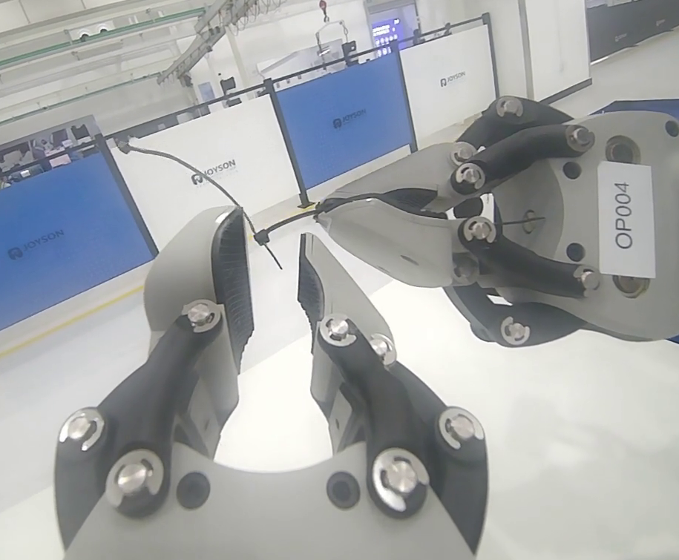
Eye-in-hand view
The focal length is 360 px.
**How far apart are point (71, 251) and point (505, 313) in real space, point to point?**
Approximately 3.15 m.

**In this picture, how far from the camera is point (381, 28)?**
Approximately 4.86 m.

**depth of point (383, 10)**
Approximately 4.77 m.

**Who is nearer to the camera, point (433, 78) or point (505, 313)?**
Point (505, 313).

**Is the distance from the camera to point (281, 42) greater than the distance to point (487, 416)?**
Yes.

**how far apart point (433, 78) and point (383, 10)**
Approximately 2.03 m.

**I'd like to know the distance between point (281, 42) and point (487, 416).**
Approximately 5.74 m.

